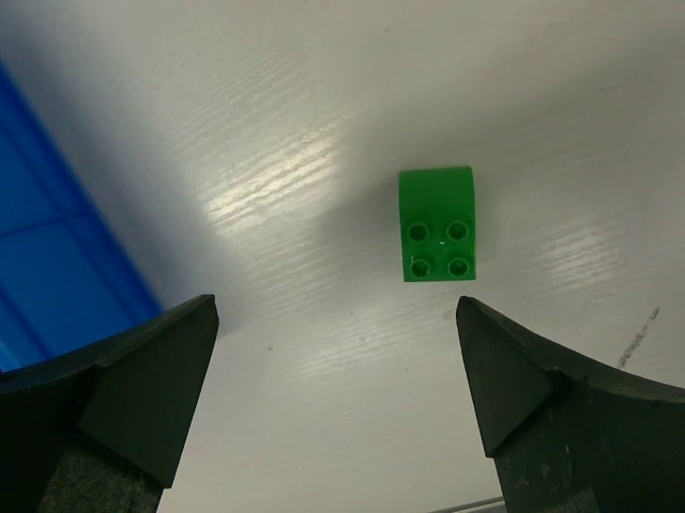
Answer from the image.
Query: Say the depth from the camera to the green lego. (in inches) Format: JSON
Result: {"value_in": 6.9}
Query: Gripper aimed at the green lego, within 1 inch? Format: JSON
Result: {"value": false}
